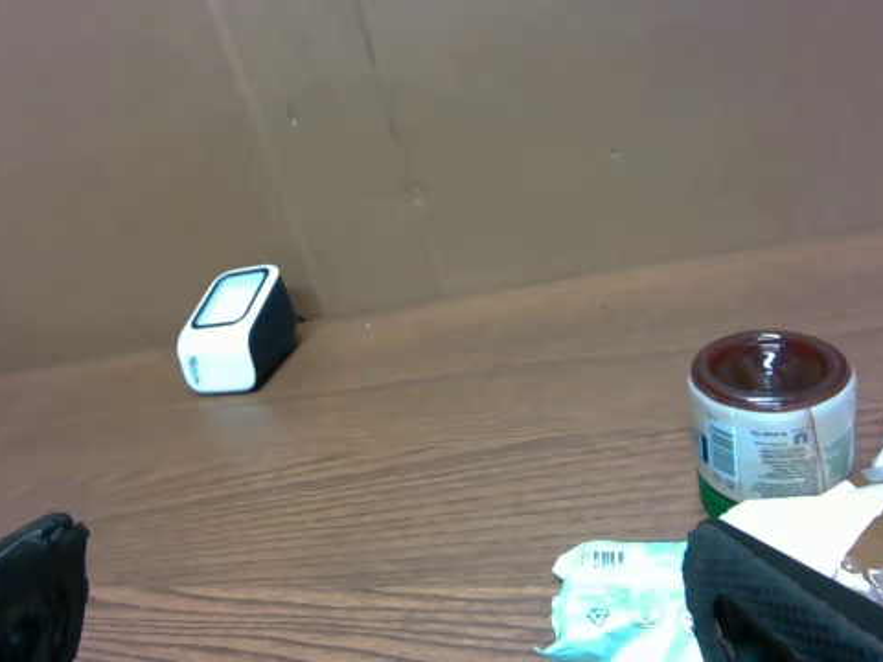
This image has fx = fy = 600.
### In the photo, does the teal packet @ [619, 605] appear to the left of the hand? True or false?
false

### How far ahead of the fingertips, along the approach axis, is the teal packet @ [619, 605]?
10.3 cm

